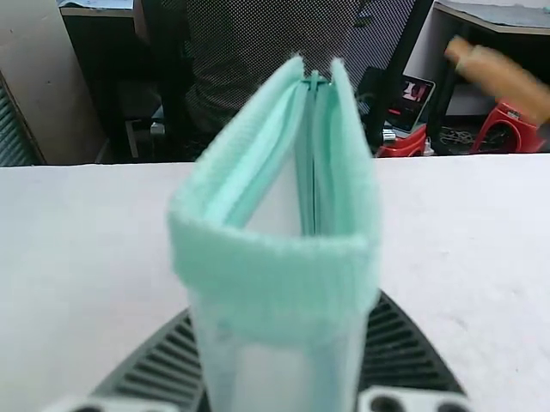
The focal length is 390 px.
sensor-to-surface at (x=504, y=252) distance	0.386 metres
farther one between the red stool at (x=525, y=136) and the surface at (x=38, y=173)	the red stool at (x=525, y=136)
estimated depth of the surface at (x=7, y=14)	0.904 metres
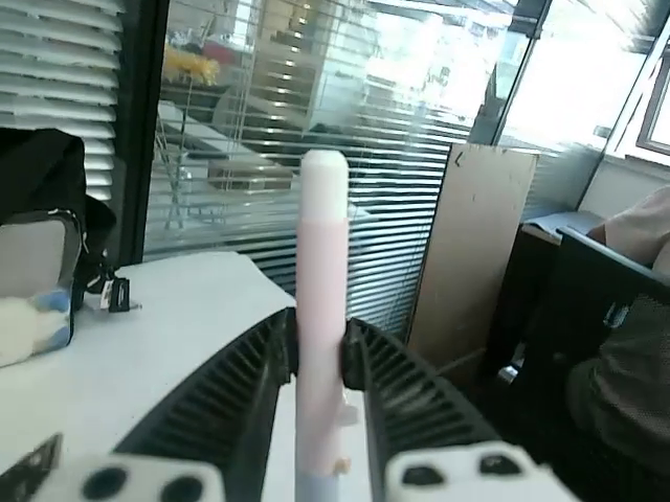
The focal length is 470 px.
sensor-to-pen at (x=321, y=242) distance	0.126 metres
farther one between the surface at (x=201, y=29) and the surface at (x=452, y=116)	the surface at (x=452, y=116)
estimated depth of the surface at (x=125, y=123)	0.632 metres
